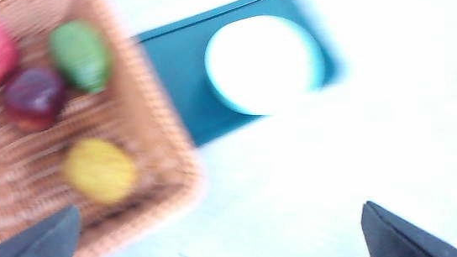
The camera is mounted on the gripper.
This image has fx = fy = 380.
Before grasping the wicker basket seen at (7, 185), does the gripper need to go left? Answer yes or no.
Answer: Yes
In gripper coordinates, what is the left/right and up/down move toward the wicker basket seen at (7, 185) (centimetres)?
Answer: 20.8 cm to the left, then 11.6 cm down
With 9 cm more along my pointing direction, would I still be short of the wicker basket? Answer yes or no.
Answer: Yes
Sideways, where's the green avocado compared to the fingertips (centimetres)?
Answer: 14.2 cm to the left
